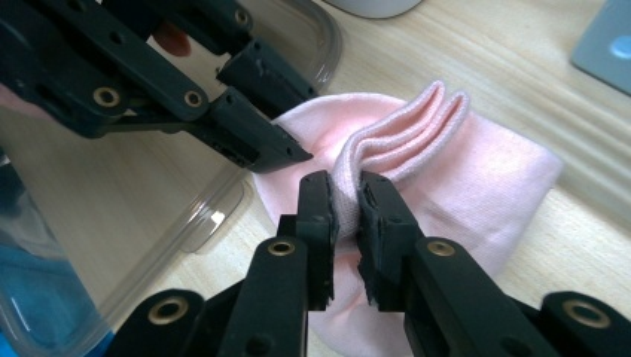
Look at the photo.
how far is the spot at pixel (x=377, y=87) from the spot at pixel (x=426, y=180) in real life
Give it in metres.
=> 0.079
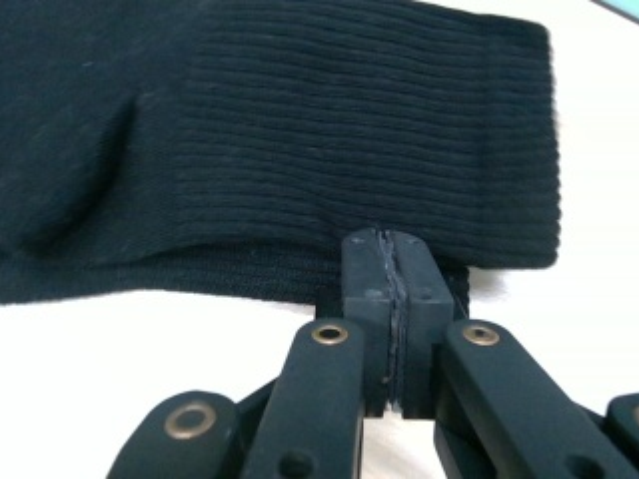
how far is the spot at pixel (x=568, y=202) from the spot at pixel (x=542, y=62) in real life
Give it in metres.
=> 0.042
